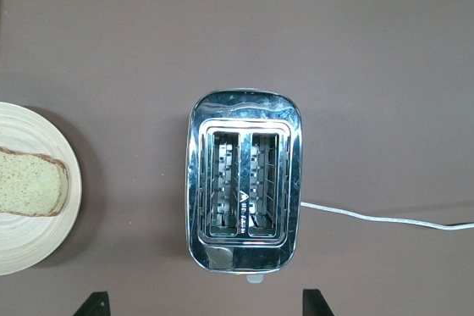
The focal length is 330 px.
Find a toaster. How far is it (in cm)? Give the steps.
Position in the image: (244, 145)
Edges: (240, 272), (246, 89)
Span in pixels = √((246 - 240)² + (272 - 89)²) = 183 px
Actual span ≈ 24.7 cm
Depth = focal length × actual span / span in pixels = 330 × 24.7 / 183 = 44.5 cm
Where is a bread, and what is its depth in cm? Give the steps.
Position in the image: (25, 183)
Edges: (21, 215), (30, 153)
Span in pixels = √((30 - 21)² + (215 - 153)²) = 63 px
Actual span ≈ 11.1 cm
Depth = focal length × actual span / span in pixels = 330 × 11.1 / 63 = 58.1 cm
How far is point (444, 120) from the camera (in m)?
0.62
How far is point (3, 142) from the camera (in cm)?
59.0
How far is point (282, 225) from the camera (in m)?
0.45
